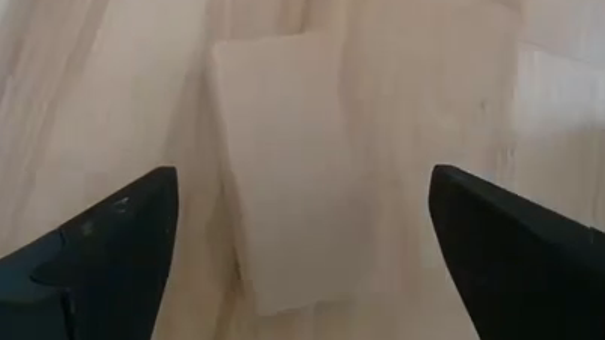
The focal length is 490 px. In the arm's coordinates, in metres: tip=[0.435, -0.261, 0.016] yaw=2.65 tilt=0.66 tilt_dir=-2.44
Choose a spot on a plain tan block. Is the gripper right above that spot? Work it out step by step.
Plain tan block: pixel (301, 212)
Where the gripper would land: (297, 196)
Error right in the image: about 0.001 m
Error up in the image: about -0.004 m
Image right, in the arm's axes = (cos(yaw), sin(yaw)) = (cos(2.65), sin(2.65)) = (-0.882, 0.472)
Image up, in the arm's axes = (-sin(yaw), cos(yaw)) = (-0.472, -0.882)
Move = error right * image right + error up * image up = 0.001 * (-0.882, 0.472) + (-0.004) * (-0.472, -0.882) = (0.001, 0.004) m
Goal = tip + move = (0.435, -0.261) + (0.001, 0.004) = (0.436, -0.257) m
Length of the move = sqrt(0.001^2 + 0.004^2) = 0.004 m
Lined up (within 0.02 m)? 0.004 < 0.02, so yes
